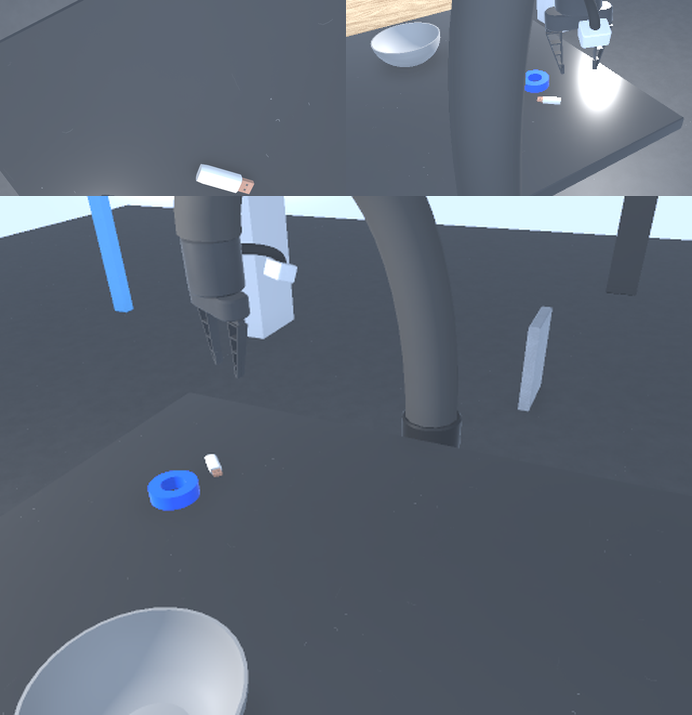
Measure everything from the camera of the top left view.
Relative to the camera, the USB stick seen at column 223, row 179 sits at a depth of 248 mm.
Looking through the camera, the spot at pixel column 131, row 135 is about 248 mm away.
The depth of the spot at pixel column 209, row 73 is 227 mm.
Relative to the camera, the spot at pixel column 344, row 87 sits at a depth of 226 mm.
The image puts the spot at pixel column 343, row 149 at a depth of 245 mm.
From the camera, the spot at pixel column 6, row 188 is more distant than the spot at pixel column 250, row 187 by 792 mm.
